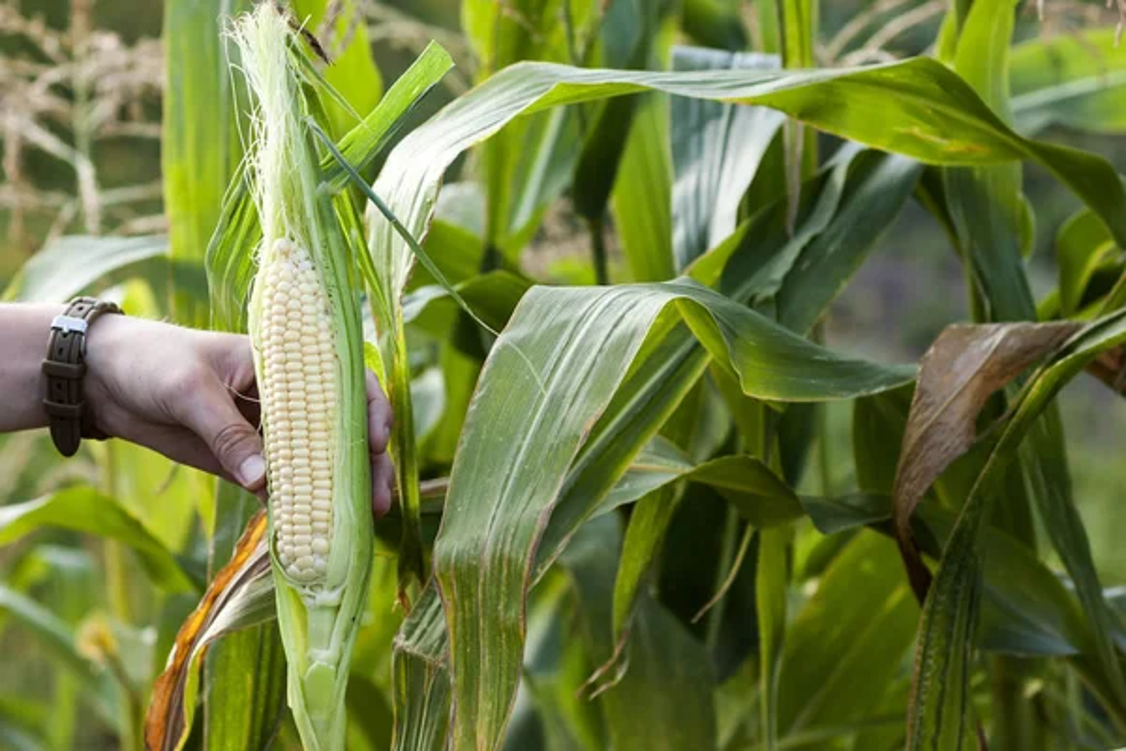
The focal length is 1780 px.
[request] Where along the depth axis is the corn cob at (299,408), counting from the camera? In inches, please. Format: JSON
[reply] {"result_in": 31.2}
[request] Please identify which of the wristwatch at (70,374) and pixel (867,209) is nearest the camera. Format: JSON
[reply] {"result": "wristwatch at (70,374)"}
[request] Which is the closer of the two, pixel (689,233) or the curled dry leaf at (958,410)? Format: JSON
[reply] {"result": "curled dry leaf at (958,410)"}
[request] please estimate depth for pixel (500,367)
In inches, please. Format: JSON
[reply] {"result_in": 32.7}
[request] Estimate how far from the lens pixel (184,196) is. In inches, please. Format: JSON
[reply] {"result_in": 46.2}
[request] I want to know how far the curled dry leaf at (958,410) is from the wristwatch at (70,374). In inches, please. Format: JSON
[reply] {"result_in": 18.6}
